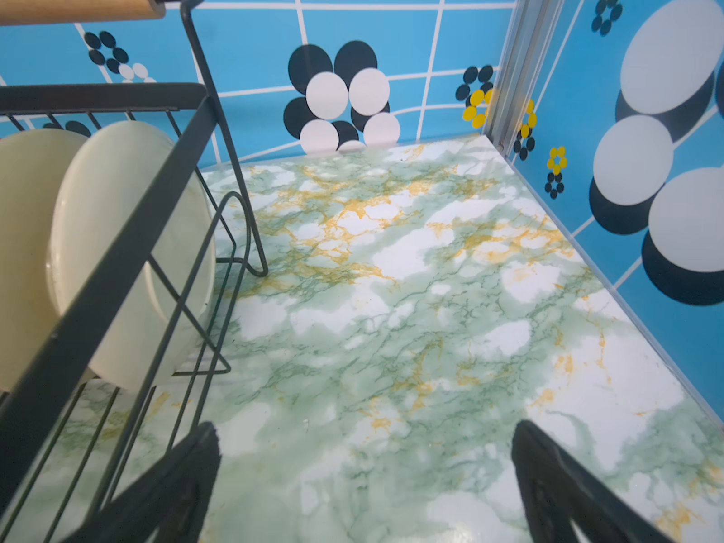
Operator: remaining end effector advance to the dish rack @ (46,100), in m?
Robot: 0.148 metres
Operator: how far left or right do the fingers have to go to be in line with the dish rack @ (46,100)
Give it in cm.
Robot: Left: 19.2 centimetres
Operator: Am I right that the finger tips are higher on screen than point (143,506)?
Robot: Yes
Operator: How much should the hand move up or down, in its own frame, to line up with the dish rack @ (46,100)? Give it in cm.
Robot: Up: 8.8 centimetres
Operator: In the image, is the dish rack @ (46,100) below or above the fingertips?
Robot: Above
